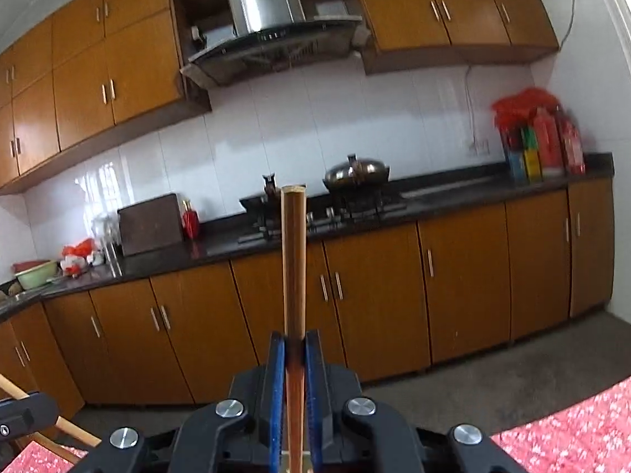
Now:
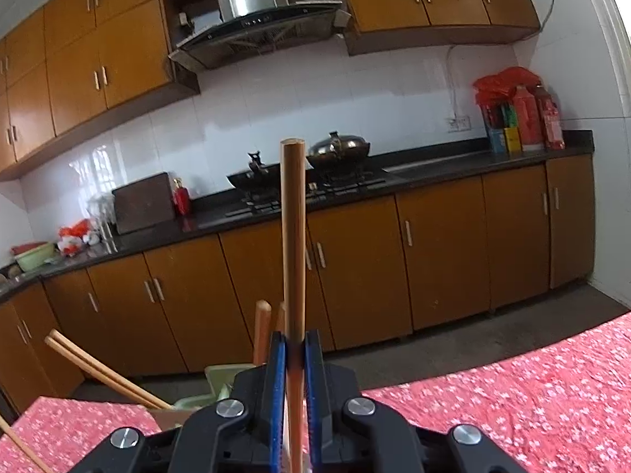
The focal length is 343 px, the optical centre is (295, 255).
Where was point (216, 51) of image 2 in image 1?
[230, 67]
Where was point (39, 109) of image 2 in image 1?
[44, 121]
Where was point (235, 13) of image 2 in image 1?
[250, 28]
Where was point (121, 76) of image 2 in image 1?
[129, 90]
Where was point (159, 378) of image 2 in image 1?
[163, 407]
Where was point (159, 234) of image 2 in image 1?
[166, 258]
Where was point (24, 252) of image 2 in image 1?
[25, 269]
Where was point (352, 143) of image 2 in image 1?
[371, 167]
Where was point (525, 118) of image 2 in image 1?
[545, 141]
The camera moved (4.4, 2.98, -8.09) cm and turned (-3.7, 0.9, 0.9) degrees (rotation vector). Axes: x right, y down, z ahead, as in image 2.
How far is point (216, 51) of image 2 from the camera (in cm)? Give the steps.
In image 1: (230, 67)
Lens distortion: too large to triangulate
Estimated depth ~ 149.7 cm
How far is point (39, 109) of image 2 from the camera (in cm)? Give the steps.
In image 1: (44, 121)
Lens distortion: too large to triangulate
Estimated depth ~ 148.8 cm
